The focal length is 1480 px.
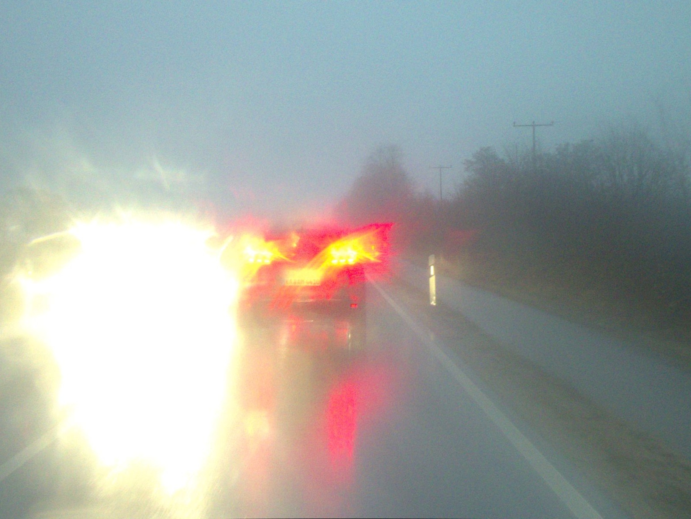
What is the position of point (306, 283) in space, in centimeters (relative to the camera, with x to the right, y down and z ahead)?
(-49, 30, 1882)

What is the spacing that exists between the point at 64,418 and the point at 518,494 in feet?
13.9

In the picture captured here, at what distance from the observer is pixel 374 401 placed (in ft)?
61.9

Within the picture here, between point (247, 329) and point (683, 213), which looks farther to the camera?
point (683, 213)

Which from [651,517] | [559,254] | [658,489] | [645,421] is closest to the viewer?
[651,517]

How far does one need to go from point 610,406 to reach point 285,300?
18.7ft

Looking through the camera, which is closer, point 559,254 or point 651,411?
point 651,411

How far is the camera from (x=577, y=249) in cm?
4305

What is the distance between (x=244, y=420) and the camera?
61.6ft

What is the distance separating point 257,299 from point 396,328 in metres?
1.81

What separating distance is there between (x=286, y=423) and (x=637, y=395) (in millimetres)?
5145

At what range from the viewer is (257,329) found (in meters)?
18.9

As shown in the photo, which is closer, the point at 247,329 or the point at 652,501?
the point at 652,501

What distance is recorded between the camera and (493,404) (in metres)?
13.3

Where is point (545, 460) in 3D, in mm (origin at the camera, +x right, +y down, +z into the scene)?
(1344, 1341, 9968)

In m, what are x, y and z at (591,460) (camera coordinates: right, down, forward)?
(1.78, 1.44, 10.72)

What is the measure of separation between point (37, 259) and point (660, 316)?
13066 mm

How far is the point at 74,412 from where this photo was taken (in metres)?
11.5

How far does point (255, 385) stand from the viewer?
1879 cm

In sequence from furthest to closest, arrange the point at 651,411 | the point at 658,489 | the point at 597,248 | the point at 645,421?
1. the point at 597,248
2. the point at 651,411
3. the point at 645,421
4. the point at 658,489

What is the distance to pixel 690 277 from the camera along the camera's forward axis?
25.6m

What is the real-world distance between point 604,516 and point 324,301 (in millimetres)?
10954

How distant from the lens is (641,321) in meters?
28.2
